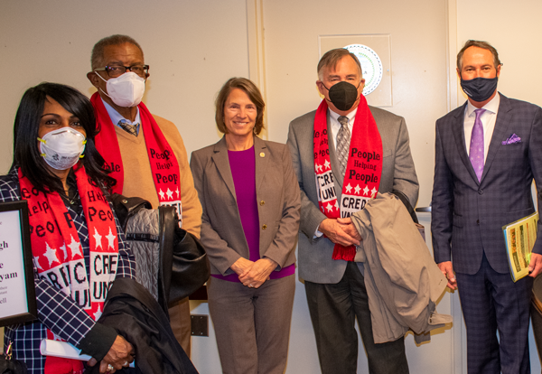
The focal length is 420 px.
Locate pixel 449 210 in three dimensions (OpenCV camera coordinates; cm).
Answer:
(102, 14, 243)

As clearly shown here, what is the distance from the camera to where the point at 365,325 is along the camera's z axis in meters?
2.31

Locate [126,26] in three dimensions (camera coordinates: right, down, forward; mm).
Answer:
(-1028, -1144, 3023)

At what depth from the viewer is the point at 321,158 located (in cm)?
235

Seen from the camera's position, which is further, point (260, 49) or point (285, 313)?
point (260, 49)

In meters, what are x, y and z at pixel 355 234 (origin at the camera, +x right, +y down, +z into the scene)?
(0.44, 0.25, 2.22)

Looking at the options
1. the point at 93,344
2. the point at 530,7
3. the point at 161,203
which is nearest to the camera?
the point at 93,344

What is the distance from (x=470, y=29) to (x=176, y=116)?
2.07 meters

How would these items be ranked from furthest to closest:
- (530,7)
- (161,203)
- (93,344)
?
(530,7), (161,203), (93,344)

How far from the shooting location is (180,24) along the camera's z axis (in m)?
2.99

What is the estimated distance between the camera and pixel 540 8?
2.74m

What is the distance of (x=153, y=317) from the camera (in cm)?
145

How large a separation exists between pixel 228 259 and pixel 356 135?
0.96 m

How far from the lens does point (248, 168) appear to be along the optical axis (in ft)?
7.45

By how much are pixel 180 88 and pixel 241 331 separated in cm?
175

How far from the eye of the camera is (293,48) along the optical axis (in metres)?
3.01

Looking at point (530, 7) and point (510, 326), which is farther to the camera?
point (530, 7)

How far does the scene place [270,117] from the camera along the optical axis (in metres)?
3.06

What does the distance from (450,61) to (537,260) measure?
138 cm

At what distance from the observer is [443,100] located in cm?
294

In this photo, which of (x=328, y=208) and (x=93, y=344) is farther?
(x=328, y=208)

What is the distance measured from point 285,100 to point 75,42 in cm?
158

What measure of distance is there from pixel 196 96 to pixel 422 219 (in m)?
1.82
